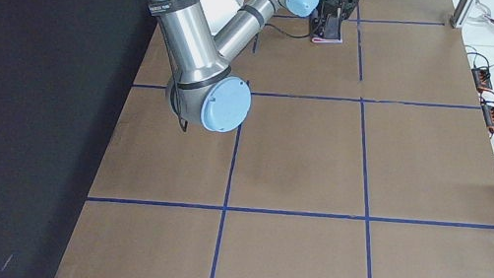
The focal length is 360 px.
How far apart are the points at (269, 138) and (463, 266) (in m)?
0.636
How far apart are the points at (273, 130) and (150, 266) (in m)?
0.507
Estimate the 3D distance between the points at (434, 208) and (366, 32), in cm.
71.4
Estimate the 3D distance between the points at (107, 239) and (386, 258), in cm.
74.1
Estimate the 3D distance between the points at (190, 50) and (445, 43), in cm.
105.7
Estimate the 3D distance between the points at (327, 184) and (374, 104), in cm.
33.4
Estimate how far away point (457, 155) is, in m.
1.117
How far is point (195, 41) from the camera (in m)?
0.688
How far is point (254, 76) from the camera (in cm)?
129.8
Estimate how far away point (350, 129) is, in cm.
117.0
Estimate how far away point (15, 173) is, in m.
0.874
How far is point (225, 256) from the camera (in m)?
0.949
